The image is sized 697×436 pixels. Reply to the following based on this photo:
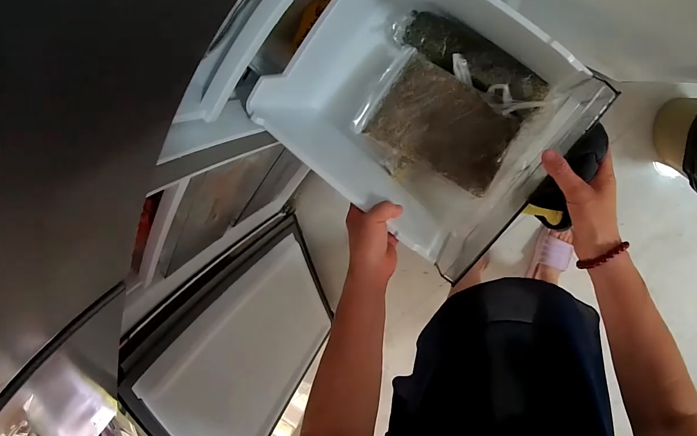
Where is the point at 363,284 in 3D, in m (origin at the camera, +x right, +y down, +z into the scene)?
(0.017, 0.076, 0.407)

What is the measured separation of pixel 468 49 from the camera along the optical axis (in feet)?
1.56

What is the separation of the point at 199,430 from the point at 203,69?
640 millimetres

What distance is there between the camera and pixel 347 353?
1.243ft

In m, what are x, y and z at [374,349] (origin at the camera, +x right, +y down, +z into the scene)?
(0.027, 0.152, 0.394)

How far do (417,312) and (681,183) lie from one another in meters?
0.96

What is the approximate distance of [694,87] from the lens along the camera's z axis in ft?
1.90

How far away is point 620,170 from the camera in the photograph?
752 millimetres

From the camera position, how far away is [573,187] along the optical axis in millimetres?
295

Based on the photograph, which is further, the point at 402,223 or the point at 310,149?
the point at 310,149

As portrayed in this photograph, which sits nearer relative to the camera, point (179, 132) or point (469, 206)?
point (179, 132)

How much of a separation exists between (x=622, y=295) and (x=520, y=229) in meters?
0.70

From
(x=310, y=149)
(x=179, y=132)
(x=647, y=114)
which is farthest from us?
(x=647, y=114)

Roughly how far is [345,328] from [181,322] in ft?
1.37

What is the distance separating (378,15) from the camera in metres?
0.53

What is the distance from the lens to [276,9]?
0.33m

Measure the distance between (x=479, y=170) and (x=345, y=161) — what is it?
0.660ft

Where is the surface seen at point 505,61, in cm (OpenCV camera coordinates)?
(22.2, -24.5, 46.2)

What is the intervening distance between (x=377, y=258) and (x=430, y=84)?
0.27 metres

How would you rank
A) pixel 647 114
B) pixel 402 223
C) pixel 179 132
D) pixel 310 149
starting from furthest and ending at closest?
pixel 647 114 > pixel 310 149 > pixel 402 223 > pixel 179 132

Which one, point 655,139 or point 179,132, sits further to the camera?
point 655,139

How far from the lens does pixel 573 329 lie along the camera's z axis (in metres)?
0.54

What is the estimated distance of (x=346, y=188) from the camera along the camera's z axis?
18.18 inches
